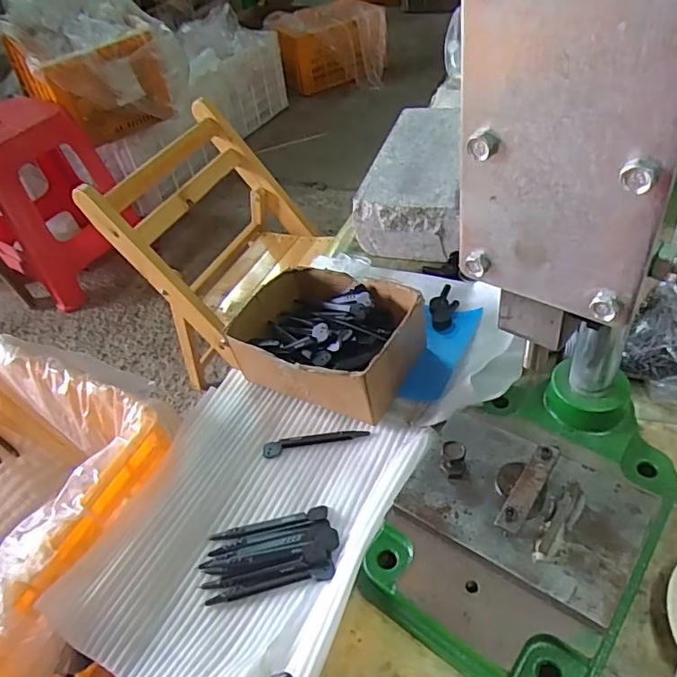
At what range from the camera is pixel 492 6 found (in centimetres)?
17.5

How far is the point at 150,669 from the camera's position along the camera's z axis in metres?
0.373

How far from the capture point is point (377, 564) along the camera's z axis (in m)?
0.389

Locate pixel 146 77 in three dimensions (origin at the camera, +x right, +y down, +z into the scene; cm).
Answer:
(-54.4, -73.9, 152.6)

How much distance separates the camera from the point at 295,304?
0.584 m

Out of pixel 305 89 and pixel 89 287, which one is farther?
pixel 305 89

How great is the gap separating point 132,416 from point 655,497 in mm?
436

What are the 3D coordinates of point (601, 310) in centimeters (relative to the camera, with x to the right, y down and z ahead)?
(10.4, -1.1, 21.5)

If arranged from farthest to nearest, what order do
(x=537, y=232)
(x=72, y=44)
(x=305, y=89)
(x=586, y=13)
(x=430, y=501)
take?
(x=305, y=89) > (x=72, y=44) > (x=430, y=501) > (x=537, y=232) > (x=586, y=13)

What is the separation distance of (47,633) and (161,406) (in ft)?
0.650

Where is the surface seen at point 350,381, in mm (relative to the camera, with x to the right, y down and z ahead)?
(10, 36, 455)

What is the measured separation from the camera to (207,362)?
1290 mm

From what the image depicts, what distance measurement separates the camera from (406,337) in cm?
48.5

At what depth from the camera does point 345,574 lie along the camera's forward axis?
15.44 inches

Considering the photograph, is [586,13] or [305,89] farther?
[305,89]

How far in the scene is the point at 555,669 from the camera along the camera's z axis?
32.8 cm

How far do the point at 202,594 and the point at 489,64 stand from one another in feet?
1.300

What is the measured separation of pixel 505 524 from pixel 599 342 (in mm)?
147

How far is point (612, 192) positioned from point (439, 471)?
0.265m

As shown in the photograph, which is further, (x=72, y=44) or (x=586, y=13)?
(x=72, y=44)

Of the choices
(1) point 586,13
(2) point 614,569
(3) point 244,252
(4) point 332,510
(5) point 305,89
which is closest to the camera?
(1) point 586,13

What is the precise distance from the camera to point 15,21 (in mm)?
1514

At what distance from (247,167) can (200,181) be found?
0.114 meters
